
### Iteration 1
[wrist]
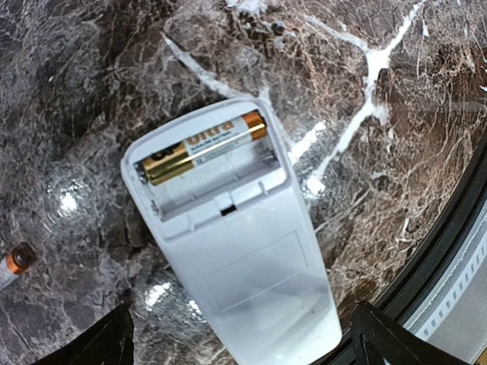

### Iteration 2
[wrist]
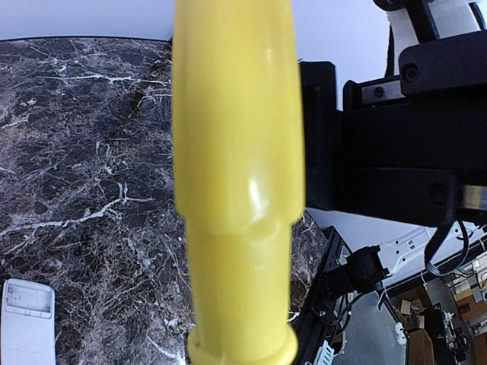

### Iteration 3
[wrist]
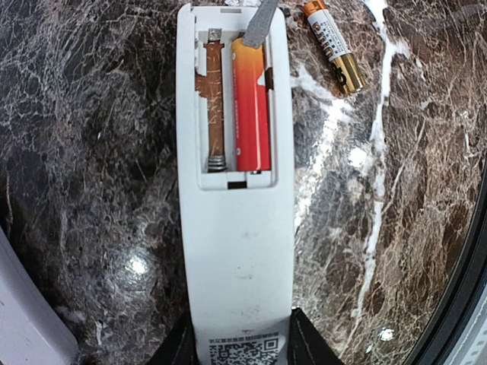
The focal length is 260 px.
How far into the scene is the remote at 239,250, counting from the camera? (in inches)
3.1 in
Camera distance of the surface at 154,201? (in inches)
3.7 in
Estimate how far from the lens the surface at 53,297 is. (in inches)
3.6 in
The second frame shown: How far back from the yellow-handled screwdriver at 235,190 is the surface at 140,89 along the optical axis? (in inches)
16.9 in
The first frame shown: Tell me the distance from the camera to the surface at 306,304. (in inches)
3.9 in
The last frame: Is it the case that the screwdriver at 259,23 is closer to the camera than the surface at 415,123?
yes
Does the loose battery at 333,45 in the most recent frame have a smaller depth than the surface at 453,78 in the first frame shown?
yes
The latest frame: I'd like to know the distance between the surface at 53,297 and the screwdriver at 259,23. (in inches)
5.4 in
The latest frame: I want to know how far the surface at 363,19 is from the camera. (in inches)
3.9 in
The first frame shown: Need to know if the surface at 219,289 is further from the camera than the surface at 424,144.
no
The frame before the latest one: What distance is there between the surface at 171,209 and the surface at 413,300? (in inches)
146.8 in
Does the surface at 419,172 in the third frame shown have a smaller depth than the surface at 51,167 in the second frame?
yes
